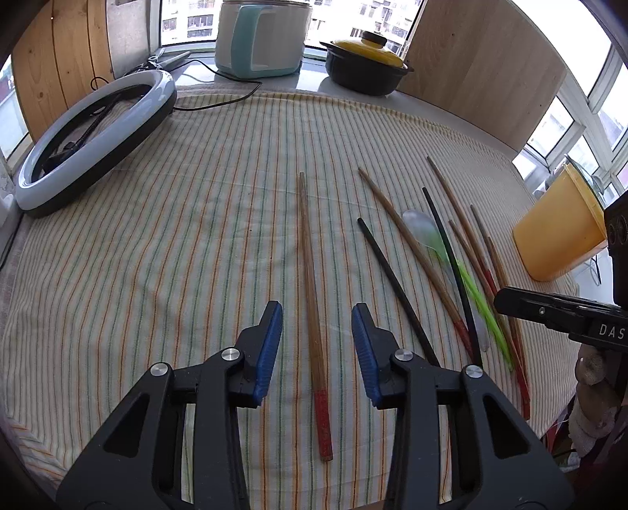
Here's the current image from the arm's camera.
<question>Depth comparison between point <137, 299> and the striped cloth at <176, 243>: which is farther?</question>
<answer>The striped cloth at <176, 243>, by depth.</answer>
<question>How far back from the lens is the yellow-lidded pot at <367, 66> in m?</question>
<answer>I'd estimate 0.323 m.</answer>
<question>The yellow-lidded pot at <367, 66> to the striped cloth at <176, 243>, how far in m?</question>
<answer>Somewhere around 0.399 m.</answer>
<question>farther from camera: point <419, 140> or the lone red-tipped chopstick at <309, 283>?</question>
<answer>Point <419, 140>, by depth.</answer>
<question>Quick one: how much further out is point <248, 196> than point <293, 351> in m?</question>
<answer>Looks like 0.052 m.</answer>
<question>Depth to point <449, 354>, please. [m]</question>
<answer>About 0.155 m.</answer>
